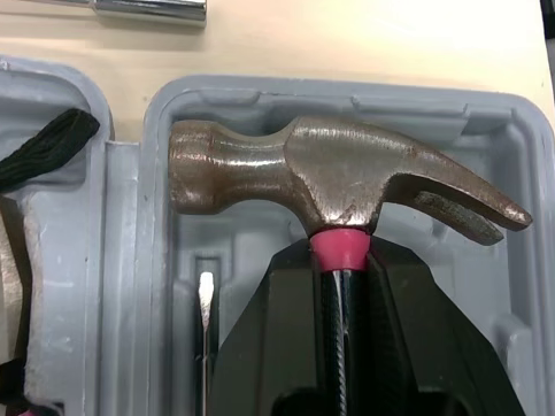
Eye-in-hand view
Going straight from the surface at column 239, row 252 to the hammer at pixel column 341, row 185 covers 45 mm.
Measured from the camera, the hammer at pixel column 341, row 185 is 93 mm away.
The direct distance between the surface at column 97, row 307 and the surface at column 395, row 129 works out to 97 mm.
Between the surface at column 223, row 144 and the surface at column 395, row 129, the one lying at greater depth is the surface at column 395, row 129.
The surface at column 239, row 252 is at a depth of 127 mm.
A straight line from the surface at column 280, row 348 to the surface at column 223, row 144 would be 47 mm long.
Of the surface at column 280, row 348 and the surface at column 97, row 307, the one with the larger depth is the surface at column 97, row 307.
